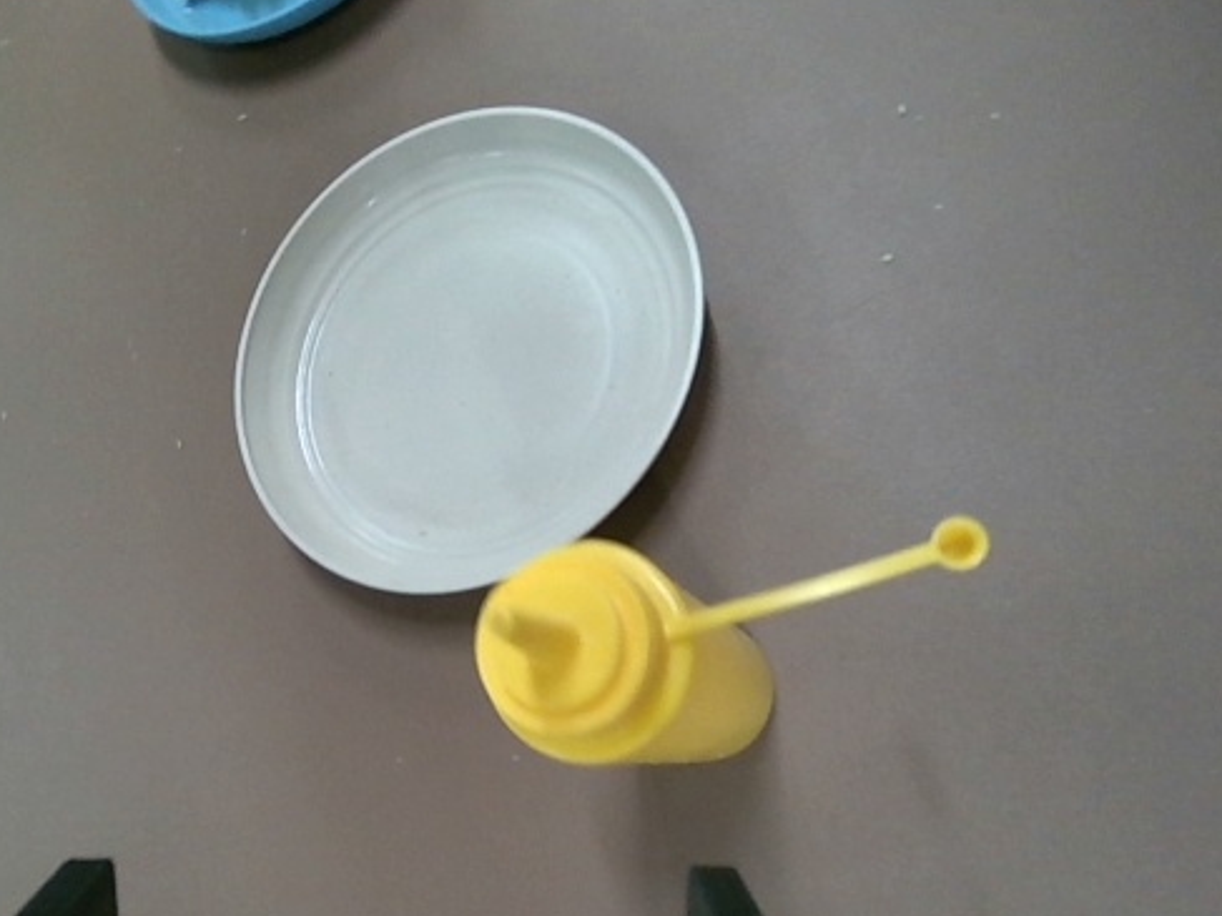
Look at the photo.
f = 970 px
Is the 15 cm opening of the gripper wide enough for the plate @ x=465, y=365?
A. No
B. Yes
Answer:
A
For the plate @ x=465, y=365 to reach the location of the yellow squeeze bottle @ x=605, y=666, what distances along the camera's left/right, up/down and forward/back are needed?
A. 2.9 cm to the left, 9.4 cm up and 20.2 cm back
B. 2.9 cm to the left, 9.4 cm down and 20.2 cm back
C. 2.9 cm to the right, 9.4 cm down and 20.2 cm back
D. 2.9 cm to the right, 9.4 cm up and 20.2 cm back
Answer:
C
